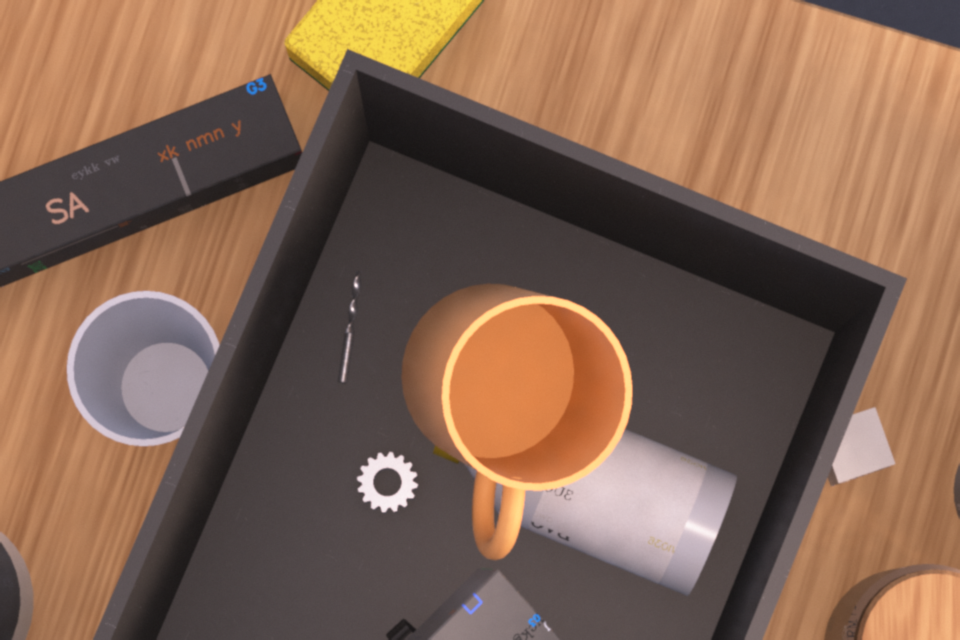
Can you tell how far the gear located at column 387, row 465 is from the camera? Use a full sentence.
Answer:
The range from the camera to the gear located at column 387, row 465 is 132 cm.
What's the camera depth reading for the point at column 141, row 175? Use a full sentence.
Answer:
The camera sees the point at column 141, row 175 at a depth of 131 cm.
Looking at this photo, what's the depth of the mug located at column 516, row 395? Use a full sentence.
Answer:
The distance from the camera to the mug located at column 516, row 395 is 127 cm.
